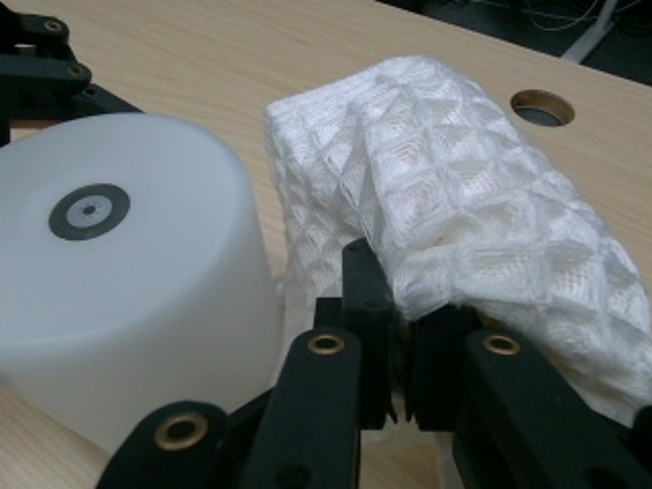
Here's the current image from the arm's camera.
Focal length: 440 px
d_depth(point (x=518, y=33), point (x=121, y=149)) (inches): 62.8
d_depth(point (x=53, y=170), point (x=310, y=377)) (inches): 2.4
d_depth(point (x=131, y=49), point (x=371, y=327)) (inches): 12.6
point (x=545, y=243) camera depth (inches): 3.1
the white quilted cloth at (x=467, y=204) camera range (inches): 3.2
d(the white quilted cloth at (x=467, y=204), point (x=53, y=170)) (inches): 4.3
real distance point (x=310, y=377) to point (x=518, y=33) (inches): 79.7
